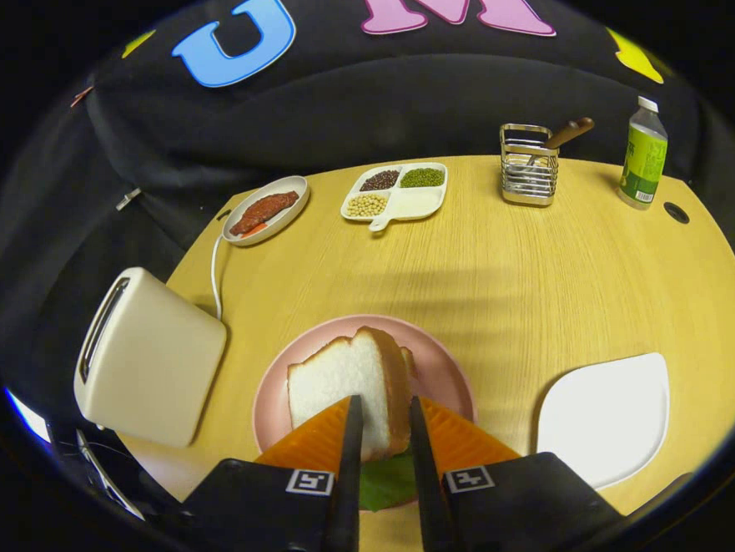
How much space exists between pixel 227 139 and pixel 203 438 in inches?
29.54

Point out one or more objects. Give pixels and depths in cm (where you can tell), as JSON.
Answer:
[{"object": "pink plate", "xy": [441, 361], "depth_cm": 20.6}, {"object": "bread slice", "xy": [345, 380]}]

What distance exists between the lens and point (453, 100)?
1.326 feet

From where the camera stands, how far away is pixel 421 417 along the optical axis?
0.109 meters

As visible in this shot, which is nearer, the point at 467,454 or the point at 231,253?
the point at 467,454

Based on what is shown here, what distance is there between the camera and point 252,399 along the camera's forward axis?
0.257 meters

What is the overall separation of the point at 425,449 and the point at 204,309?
16.88 inches

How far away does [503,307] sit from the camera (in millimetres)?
241

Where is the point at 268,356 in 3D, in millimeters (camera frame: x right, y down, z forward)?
(-117, 104, 291)

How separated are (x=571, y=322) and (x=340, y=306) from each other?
9.65 inches

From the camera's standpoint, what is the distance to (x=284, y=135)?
0.554m

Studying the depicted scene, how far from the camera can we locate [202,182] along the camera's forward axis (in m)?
0.731

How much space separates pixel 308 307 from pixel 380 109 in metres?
0.462

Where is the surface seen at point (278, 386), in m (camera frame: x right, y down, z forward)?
(-0.088, 0.120, 0.235)

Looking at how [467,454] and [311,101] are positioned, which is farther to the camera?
[311,101]

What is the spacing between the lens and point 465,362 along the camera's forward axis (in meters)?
0.218

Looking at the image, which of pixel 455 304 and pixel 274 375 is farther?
pixel 455 304

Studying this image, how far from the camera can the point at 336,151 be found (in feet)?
1.880
